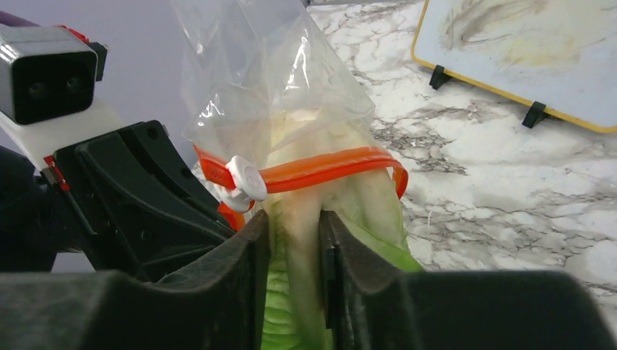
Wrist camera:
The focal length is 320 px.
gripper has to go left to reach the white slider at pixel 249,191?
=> Yes
